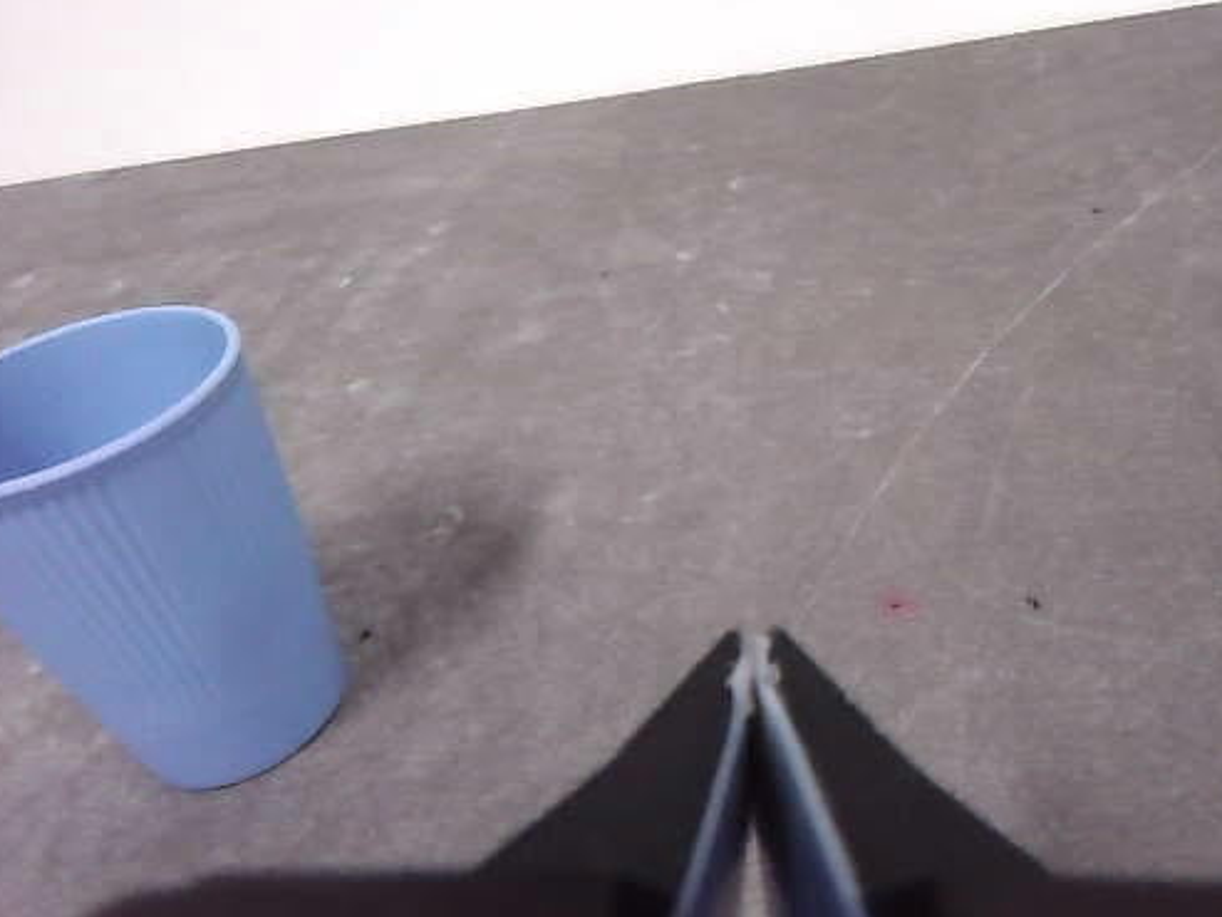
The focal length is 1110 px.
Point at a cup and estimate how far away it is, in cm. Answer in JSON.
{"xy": [132, 548], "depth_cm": 23.2}
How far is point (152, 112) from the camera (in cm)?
77.6
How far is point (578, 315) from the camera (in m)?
0.48
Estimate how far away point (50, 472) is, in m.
0.22
